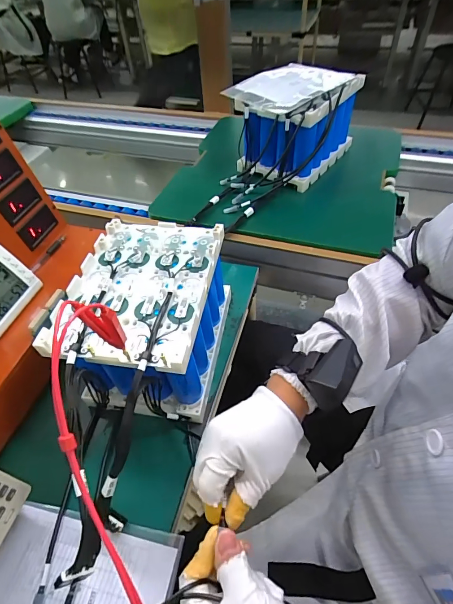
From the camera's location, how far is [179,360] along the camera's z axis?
0.370 meters

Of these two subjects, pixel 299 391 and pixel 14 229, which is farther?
pixel 14 229

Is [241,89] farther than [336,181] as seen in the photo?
No

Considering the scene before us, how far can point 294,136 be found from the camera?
0.701m

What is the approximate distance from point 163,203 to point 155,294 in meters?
0.392

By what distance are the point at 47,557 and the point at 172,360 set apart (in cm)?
27.3

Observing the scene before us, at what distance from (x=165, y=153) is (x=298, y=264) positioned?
0.699 m

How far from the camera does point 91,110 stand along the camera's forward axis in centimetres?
117.9

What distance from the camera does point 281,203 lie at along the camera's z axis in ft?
2.494

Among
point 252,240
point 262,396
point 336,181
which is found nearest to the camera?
point 262,396

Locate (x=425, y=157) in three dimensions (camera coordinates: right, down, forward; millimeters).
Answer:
(516, -373, 919)

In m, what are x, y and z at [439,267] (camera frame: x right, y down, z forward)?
(0.209, -0.034, 0.348)

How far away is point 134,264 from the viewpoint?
48.7cm

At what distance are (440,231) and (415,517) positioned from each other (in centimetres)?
26.5

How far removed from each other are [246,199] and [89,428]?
1.690 feet

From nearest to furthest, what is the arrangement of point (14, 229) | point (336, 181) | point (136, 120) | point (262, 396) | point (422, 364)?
point (422, 364) → point (262, 396) → point (14, 229) → point (336, 181) → point (136, 120)

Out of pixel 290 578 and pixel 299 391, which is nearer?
pixel 299 391

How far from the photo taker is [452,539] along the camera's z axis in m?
0.256

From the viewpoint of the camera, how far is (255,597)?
26.8cm

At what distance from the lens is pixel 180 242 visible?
20.16 inches

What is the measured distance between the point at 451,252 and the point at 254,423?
245 millimetres

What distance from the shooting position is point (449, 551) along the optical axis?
0.858 feet

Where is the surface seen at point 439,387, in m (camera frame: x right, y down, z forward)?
(0.177, 0.071, 0.294)
